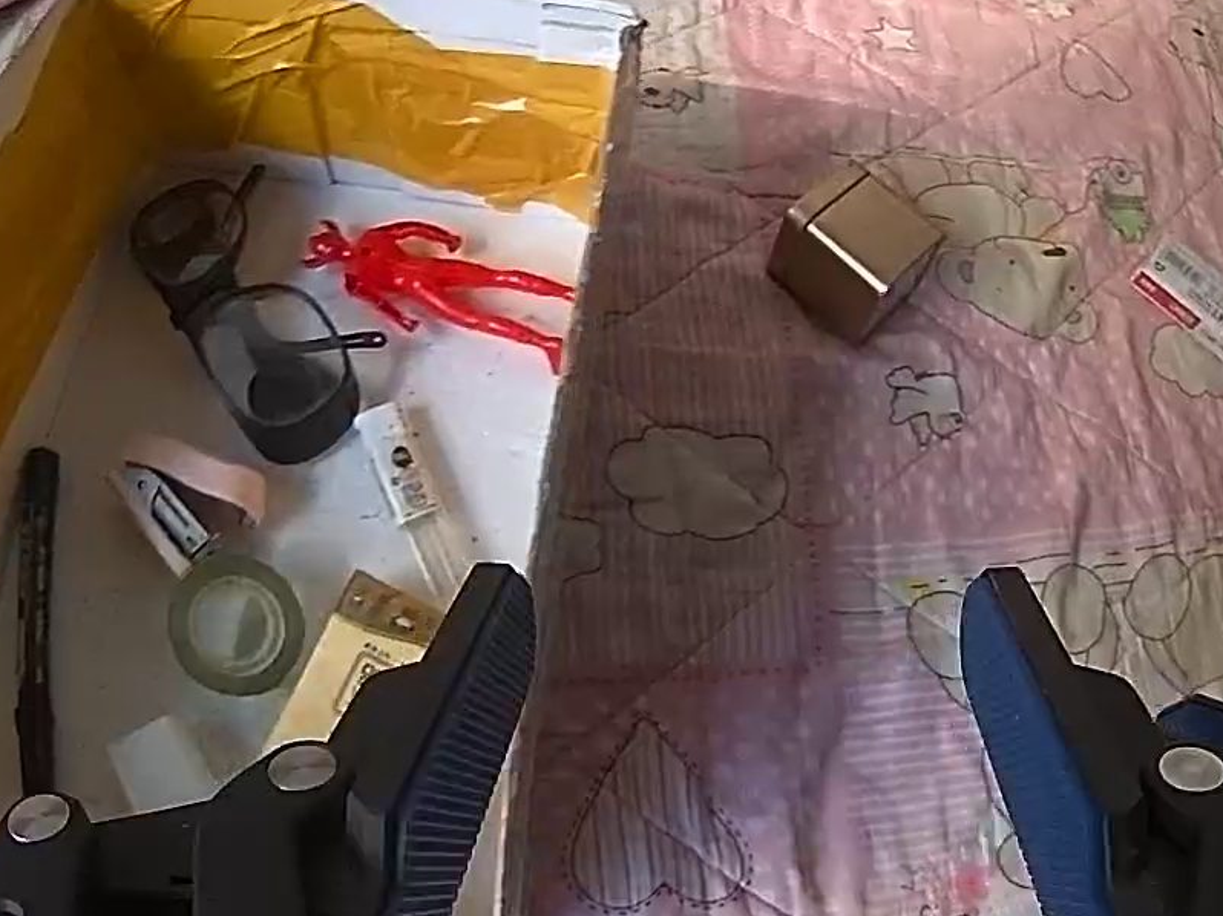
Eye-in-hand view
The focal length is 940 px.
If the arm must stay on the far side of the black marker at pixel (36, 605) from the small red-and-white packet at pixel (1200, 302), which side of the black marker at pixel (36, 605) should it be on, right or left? Left.
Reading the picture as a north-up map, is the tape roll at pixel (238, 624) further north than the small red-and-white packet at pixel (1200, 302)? No.
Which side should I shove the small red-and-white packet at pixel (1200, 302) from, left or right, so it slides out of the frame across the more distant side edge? Right.
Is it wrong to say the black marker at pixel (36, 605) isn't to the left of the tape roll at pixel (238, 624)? Yes.
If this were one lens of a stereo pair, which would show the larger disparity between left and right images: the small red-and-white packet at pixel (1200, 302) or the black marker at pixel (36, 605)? The black marker.
